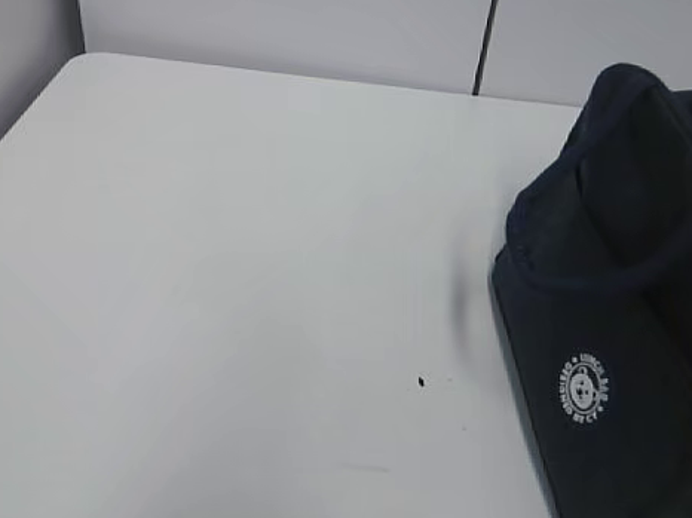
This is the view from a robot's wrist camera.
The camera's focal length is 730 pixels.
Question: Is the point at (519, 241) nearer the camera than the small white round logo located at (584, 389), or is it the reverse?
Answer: That would be the small white round logo located at (584, 389).

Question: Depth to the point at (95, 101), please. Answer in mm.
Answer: 612 mm from the camera.

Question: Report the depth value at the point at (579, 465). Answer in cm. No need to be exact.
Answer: The camera is 37 cm from the point at (579, 465).

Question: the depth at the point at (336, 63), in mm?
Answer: The depth is 672 mm.

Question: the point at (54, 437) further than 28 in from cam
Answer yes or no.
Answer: No

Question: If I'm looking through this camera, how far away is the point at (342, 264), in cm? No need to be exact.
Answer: Around 50 cm.

